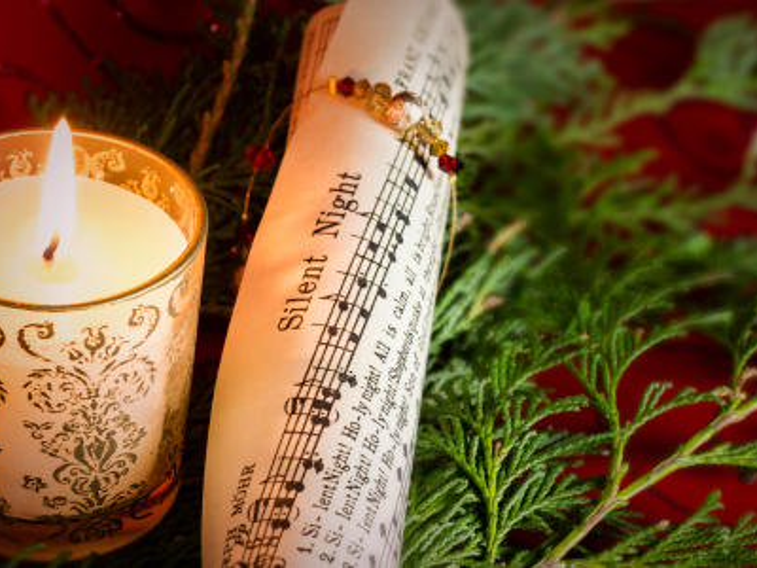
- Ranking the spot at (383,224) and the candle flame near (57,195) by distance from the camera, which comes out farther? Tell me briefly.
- The spot at (383,224) is further away.
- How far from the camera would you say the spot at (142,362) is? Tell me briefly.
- Somewhere near 7.2in.
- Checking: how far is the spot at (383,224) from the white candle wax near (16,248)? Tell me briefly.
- Best guess: 2.8in.
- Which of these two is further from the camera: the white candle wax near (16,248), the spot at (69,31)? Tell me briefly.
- That would be the spot at (69,31).
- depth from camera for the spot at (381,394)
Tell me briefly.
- About 7.9in from the camera.
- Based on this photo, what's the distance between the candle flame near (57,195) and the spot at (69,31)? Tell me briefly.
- roughly 3.6in
